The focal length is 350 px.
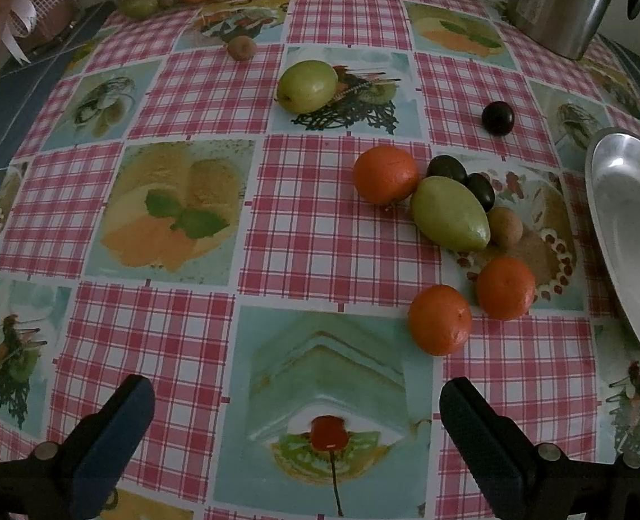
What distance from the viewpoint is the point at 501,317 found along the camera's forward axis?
0.579ft

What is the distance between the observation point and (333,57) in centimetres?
27.9

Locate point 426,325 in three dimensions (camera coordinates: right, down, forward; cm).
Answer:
(5.4, 3.3, 16.6)

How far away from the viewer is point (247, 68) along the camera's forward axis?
0.907ft

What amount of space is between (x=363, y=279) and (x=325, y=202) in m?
0.06

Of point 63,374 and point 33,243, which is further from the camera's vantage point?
point 33,243

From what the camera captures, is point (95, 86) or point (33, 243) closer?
point (33, 243)

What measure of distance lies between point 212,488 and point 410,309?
0.14 metres

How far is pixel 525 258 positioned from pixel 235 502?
0.767ft

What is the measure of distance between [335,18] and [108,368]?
38.0cm

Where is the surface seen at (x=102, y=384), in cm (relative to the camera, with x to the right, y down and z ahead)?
(-13.4, 7.7, 17.3)

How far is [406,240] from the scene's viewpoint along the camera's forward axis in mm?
212

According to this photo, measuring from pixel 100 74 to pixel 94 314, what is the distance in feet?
0.94

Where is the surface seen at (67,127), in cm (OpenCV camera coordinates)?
(-25.3, -14.1, 26.3)

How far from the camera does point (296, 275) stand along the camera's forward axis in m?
0.20

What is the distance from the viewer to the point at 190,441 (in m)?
0.16

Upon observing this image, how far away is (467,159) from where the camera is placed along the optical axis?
235 millimetres

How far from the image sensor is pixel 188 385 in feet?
0.58

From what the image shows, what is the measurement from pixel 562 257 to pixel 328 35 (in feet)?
0.94

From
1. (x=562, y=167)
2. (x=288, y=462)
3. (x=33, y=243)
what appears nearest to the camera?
(x=288, y=462)

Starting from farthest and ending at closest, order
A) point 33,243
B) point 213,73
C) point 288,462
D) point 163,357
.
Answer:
point 213,73 > point 33,243 > point 163,357 > point 288,462

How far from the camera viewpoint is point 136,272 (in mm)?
205

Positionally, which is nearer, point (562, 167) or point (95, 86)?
point (562, 167)
